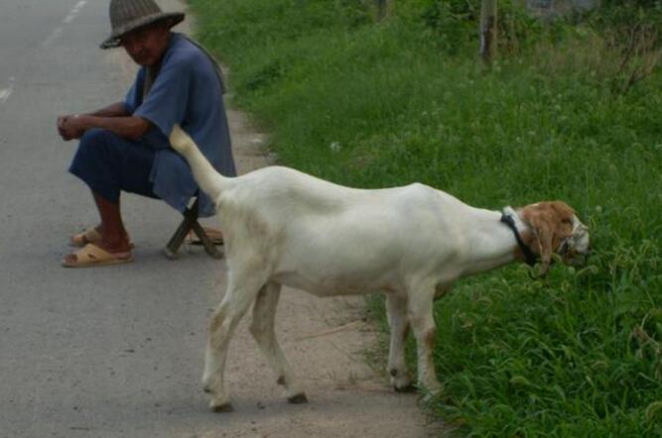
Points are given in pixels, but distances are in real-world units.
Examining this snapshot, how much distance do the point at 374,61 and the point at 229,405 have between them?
30.0 ft

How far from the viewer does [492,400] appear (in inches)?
270

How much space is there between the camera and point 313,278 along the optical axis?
284 inches

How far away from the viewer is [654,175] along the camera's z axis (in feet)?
31.2

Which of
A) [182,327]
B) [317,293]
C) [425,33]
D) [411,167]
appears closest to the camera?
[317,293]

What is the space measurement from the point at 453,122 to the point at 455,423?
554cm

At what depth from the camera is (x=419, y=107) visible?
525 inches

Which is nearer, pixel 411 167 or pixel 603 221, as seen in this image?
pixel 603 221

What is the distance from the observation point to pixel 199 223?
11614mm

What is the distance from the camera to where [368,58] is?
16497mm

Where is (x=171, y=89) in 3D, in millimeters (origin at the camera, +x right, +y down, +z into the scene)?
(-823, -667, 9888)

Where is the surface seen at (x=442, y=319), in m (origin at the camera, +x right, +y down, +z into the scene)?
(0.47, 0.43, 8.10)

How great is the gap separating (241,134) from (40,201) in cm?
347

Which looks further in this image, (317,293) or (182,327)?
(182,327)

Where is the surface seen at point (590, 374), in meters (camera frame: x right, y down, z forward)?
(0.91, 0.54, 6.72)

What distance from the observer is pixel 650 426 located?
6.19 m

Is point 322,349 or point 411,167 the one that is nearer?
point 322,349

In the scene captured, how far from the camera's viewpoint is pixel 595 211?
831 cm

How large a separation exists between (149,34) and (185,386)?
269 cm

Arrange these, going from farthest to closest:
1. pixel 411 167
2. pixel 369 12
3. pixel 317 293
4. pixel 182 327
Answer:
pixel 369 12
pixel 411 167
pixel 182 327
pixel 317 293

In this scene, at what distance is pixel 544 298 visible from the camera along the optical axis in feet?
24.6

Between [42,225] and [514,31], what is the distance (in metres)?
5.37

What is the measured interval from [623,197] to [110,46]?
2890 millimetres
